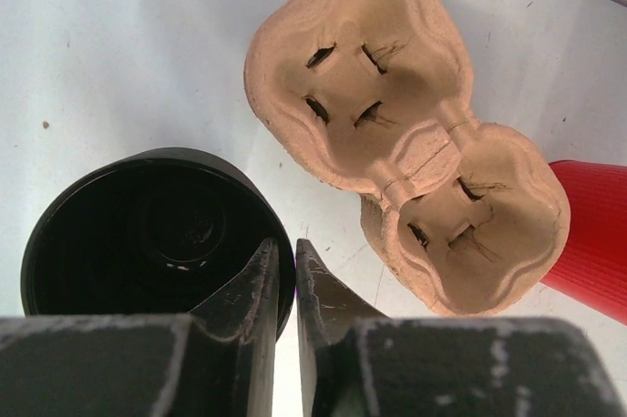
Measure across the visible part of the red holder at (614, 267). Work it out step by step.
True span ≈ 10.1 cm
Opposite edges: (608, 315), (619, 167)
Span in the image = √((619 - 608)² + (315 - 167)²) = 148 px
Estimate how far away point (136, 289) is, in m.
0.186
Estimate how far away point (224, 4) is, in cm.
25.1
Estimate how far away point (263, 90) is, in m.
0.194
